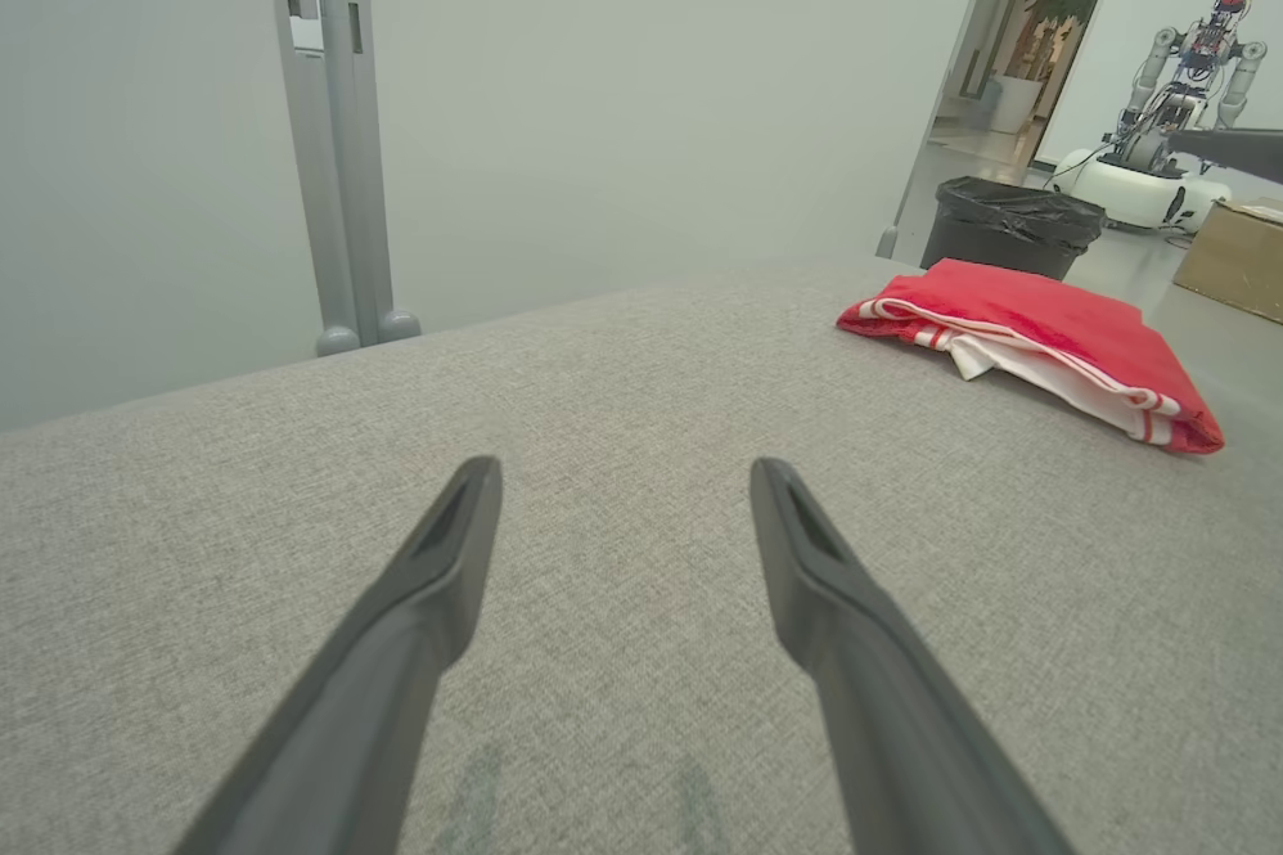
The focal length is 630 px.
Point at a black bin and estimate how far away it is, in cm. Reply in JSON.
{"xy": [1008, 226], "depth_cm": 107.1}
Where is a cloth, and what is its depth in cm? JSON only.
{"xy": [1008, 319], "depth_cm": 36.0}
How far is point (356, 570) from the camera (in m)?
0.183
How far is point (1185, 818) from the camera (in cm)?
15.2
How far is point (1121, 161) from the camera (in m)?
2.810
